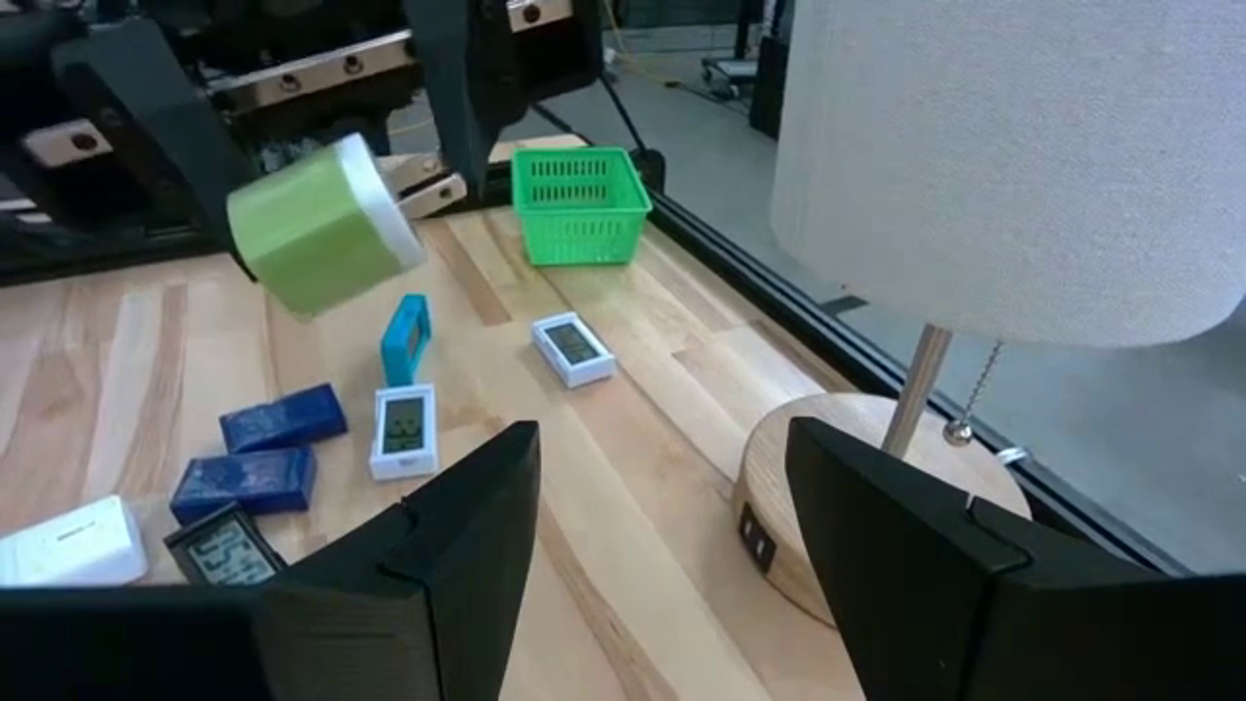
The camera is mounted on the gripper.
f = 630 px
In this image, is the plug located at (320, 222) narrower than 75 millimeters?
Yes
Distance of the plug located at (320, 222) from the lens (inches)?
5.5 inches from the camera.
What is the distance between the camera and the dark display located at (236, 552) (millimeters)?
Close to 295 millimeters.
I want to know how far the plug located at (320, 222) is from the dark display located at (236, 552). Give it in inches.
I get 9.1 inches.
